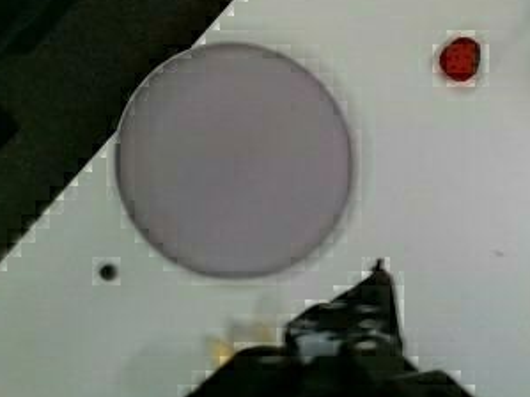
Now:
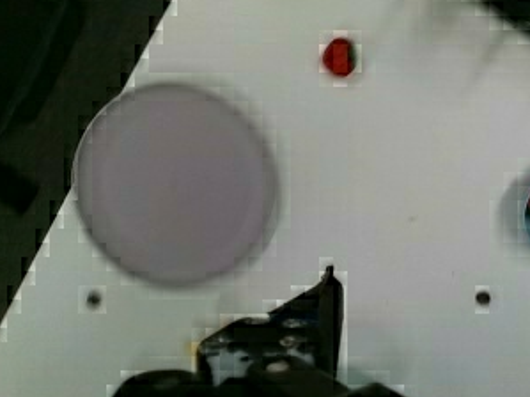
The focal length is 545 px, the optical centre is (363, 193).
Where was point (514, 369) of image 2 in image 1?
hidden
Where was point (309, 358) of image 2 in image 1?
on the gripper
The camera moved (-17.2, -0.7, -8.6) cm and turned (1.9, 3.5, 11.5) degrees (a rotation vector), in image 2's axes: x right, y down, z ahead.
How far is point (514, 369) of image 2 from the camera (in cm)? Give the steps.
Same point in image 1: hidden, so can't triangulate
Depth by eye ~ 58.8 cm
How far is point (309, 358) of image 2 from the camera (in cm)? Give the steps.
Same point in image 1: it moves with the camera, so can't triangulate
Depth by eye ~ 10.8 cm
